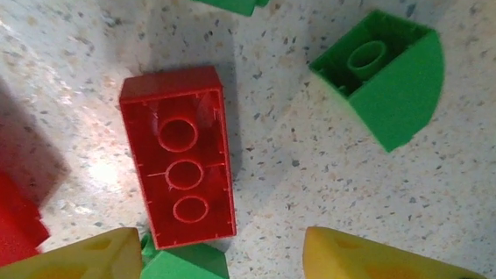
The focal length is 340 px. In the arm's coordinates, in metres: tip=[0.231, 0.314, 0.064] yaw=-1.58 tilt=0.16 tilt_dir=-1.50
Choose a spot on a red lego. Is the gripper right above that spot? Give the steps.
Red lego: pixel (173, 110)
Spot straight below the gripper: (207, 176)
Offset right in the picture: about -0.010 m
Offset up in the picture: about 0.027 m
Picture right, in the arm's axes = (cos(yaw), sin(yaw)) = (cos(-1.58), sin(-1.58)) = (-0.009, -1.000)
Picture up, in the arm's axes = (-sin(yaw), cos(yaw)) = (1.000, -0.009)
Move = offset right * picture right + offset up * picture up = -0.010 * (-0.009, -1.000) + 0.027 * (1.000, -0.009) = (0.027, 0.010) m
Target = tip + move = (0.231, 0.314) + (0.027, 0.010) = (0.258, 0.324) m
Length of the move = sqrt(0.027^2 + 0.010^2) = 0.029 m
Lined up (within 0.02 m)? 0.029 >= 0.02, so no
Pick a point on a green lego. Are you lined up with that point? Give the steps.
Green lego: pixel (384, 67)
Spot straight below the gripper: (207, 176)
Offset right in the picture: about 0.058 m
Offset up in the picture: about 0.039 m
Picture right, in the arm's axes = (cos(yaw), sin(yaw)) = (cos(-1.58), sin(-1.58)) = (-0.009, -1.000)
Picture up, in the arm's axes = (-sin(yaw), cos(yaw)) = (1.000, -0.009)
Move = offset right * picture right + offset up * picture up = 0.058 * (-0.009, -1.000) + 0.039 * (1.000, -0.009) = (0.038, -0.058) m
Target = tip + move = (0.231, 0.314) + (0.038, -0.058) = (0.269, 0.256) m
Length of the move = sqrt(0.038^2 + (-0.058)^2) = 0.069 m
Lined up (within 0.02 m)? 0.069 >= 0.02, so no
